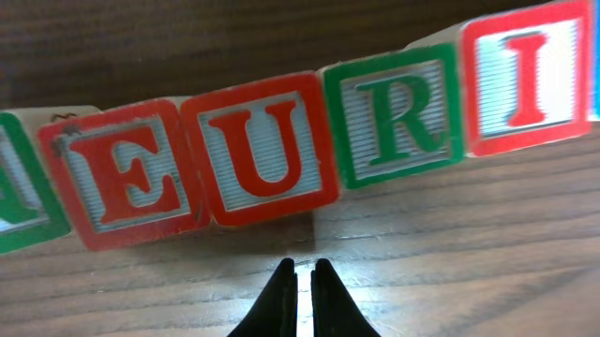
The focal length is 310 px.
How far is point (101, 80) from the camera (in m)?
0.089
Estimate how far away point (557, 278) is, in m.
0.118
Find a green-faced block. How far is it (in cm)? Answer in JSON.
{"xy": [392, 96], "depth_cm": 6.7}
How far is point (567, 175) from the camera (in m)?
0.108
